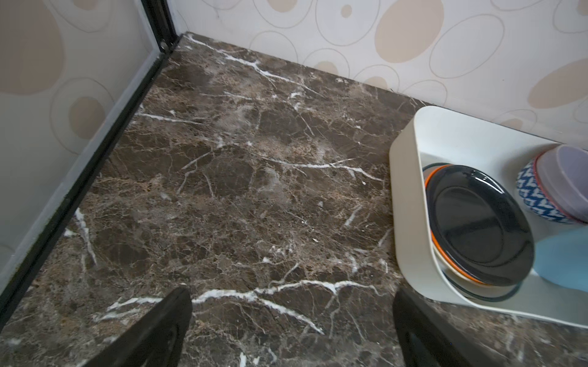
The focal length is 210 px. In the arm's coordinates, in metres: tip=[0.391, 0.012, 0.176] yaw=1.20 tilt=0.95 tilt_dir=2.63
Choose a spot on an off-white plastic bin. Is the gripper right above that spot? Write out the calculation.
Off-white plastic bin: at (410, 190)
Spot straight below the gripper: (263, 298)
Offset right in the picture ≈ 0.181 m
Offset up in the picture ≈ 0.114 m
Picture right, in the arm's axes = (cos(yaw), sin(yaw)) = (cos(1.20), sin(1.20)) = (0.362, 0.932)
Picture up, in the arm's axes = (-sin(yaw), cos(yaw)) = (-0.932, 0.362)
Move = offset right * picture right + offset up * picture up = 0.181 * (0.362, 0.932) + 0.114 * (-0.932, 0.362) = (-0.041, 0.210) m
Goal = tip + move = (0.391, 0.012) + (-0.041, 0.210) = (0.350, 0.222) m
Distance to move = sqrt((-0.041)^2 + 0.210^2) = 0.214 m
Lined up (within 0.02 m)? 0.214 >= 0.02, so no
